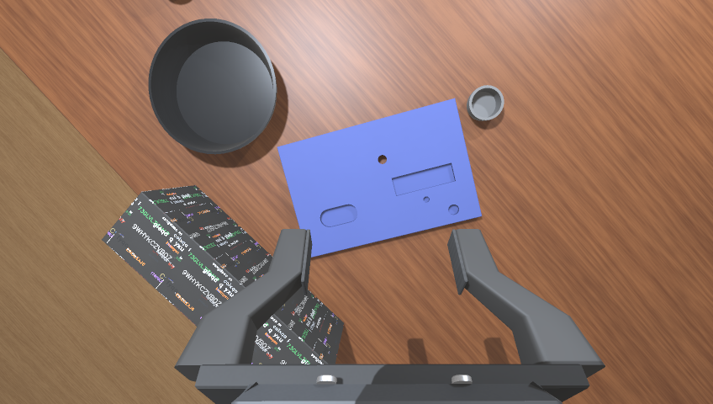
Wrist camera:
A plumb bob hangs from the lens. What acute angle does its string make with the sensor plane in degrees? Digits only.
83
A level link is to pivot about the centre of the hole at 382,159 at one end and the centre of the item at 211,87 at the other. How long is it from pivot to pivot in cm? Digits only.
19.2
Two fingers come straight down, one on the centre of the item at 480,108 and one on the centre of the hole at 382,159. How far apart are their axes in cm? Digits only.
12.0
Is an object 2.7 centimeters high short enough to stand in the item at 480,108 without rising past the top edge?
No
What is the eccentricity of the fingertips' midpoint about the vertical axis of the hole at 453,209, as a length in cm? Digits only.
8.4
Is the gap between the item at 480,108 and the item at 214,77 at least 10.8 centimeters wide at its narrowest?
Yes
